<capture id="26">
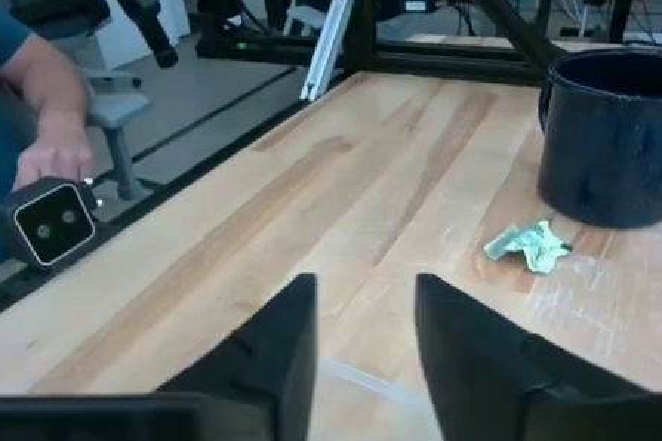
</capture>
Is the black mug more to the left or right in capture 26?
right

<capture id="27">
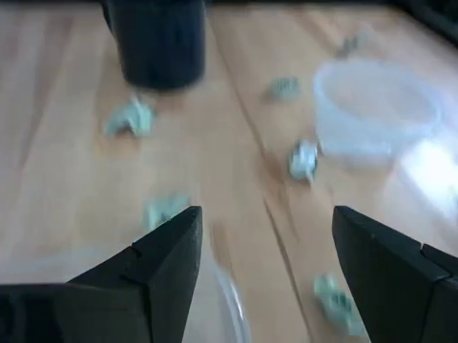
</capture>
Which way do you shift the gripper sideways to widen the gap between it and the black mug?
right

